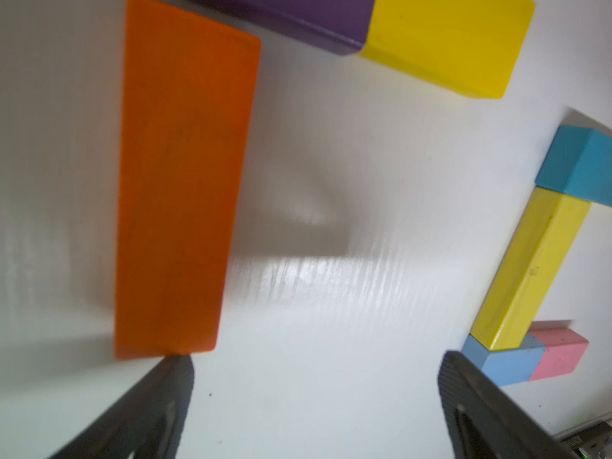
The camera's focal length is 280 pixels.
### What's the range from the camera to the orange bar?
Approximately 2.9 inches.

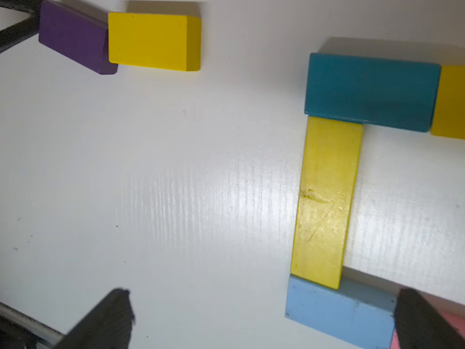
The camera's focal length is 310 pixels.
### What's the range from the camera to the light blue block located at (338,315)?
Approximately 6.9 inches.

